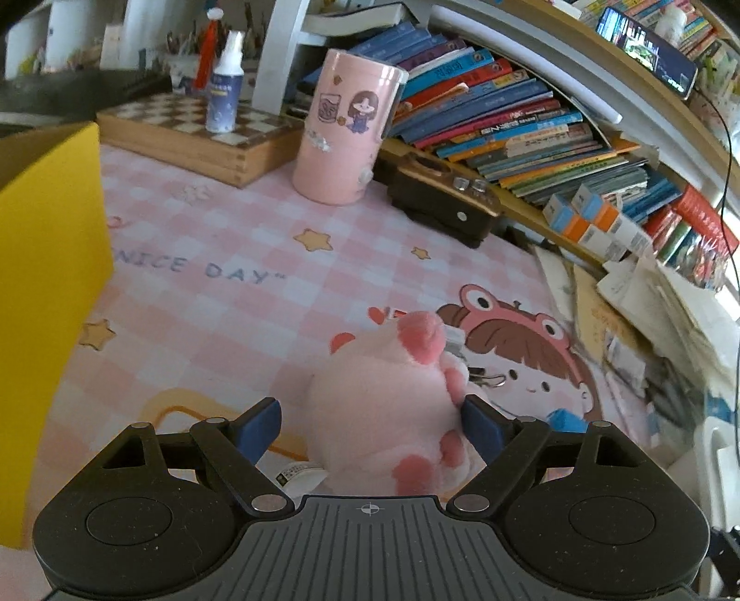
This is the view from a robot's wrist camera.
Does the camera see pixel [610, 414] at a greater distance than pixel [390, 39]? (Y/N)
N
What's the distance to pixel [455, 134] from the camera position? No need to be exact. Tell me briefly.
The camera is 44 cm from pixel [455, 134].
What is the depth value of pixel [250, 381]? No need to be exact. Tell me briefly.
Estimated at 19 cm.
Which of the two, pixel [185, 403] or pixel [297, 117], is further from the camera? Tell me briefly.
Farther: pixel [297, 117]
Please report the distance between the lens and pixel [121, 309]. No need to be exact. Tell me briefly.
Approximately 19 cm.
